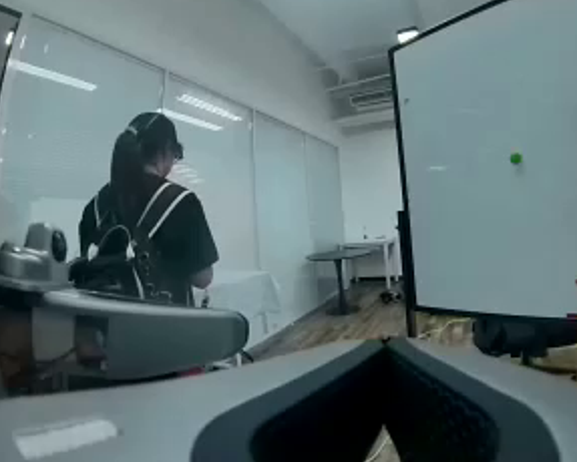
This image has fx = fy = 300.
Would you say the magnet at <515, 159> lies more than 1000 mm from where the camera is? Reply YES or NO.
NO

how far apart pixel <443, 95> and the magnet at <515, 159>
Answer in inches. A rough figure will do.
About 12 in.

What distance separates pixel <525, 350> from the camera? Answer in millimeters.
1188 mm, roughly.

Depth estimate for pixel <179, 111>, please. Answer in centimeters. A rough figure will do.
Estimated at 243 cm.

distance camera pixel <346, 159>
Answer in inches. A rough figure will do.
Looks like 186 in.

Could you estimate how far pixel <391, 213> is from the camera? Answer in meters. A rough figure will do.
4.43 m from the camera.

